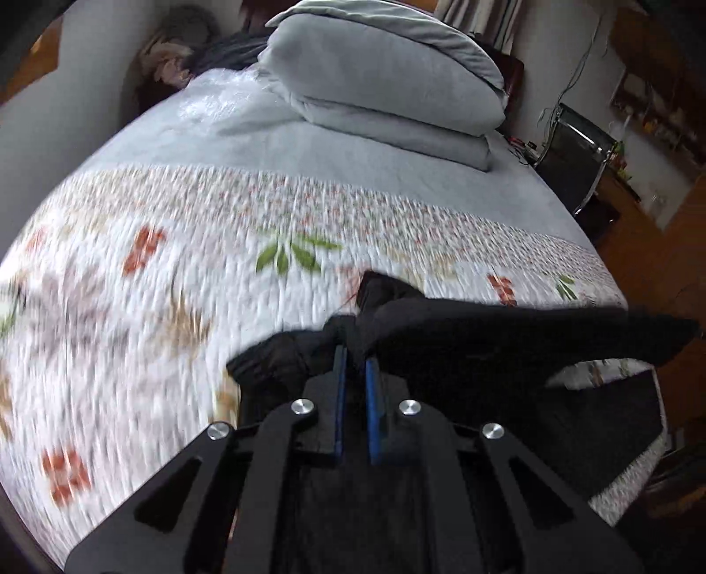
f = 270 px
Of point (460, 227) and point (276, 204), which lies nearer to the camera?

Point (276, 204)

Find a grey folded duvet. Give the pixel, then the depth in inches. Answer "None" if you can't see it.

(388, 88), 21.6 in

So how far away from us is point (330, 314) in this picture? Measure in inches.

13.3 in

